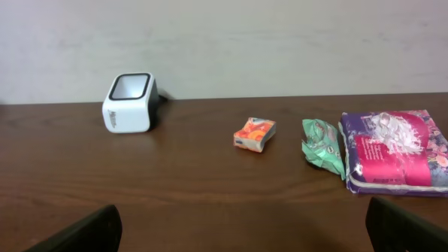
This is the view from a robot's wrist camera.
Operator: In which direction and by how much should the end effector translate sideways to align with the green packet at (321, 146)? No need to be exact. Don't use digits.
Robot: Twelve centimetres right
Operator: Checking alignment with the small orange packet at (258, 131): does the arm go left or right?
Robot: Right
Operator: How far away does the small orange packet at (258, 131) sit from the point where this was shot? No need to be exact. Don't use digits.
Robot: Forty-one centimetres
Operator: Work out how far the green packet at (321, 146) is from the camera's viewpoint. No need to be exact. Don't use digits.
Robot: Thirty-six centimetres
